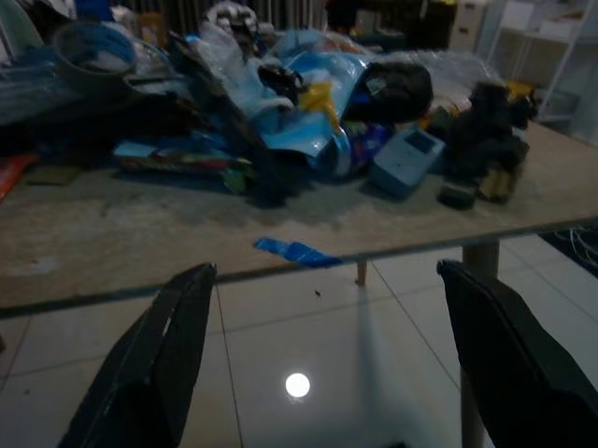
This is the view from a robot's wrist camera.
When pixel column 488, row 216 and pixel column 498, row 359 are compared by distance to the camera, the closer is pixel column 498, row 359.
